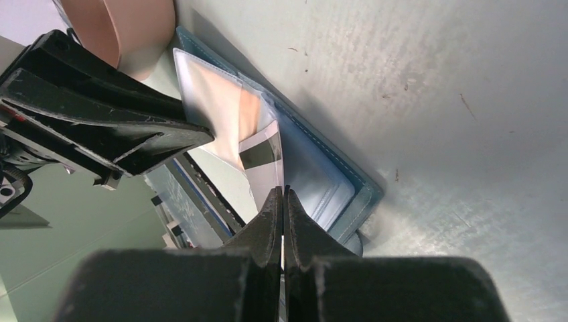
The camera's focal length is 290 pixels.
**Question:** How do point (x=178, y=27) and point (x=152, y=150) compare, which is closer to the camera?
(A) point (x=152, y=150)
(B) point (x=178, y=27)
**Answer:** B

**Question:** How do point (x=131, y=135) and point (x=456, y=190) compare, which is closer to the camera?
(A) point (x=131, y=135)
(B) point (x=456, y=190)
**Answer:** B

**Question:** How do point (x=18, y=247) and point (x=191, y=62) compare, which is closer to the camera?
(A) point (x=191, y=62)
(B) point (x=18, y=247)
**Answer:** A

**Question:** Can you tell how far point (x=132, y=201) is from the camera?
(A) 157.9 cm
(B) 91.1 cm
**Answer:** A

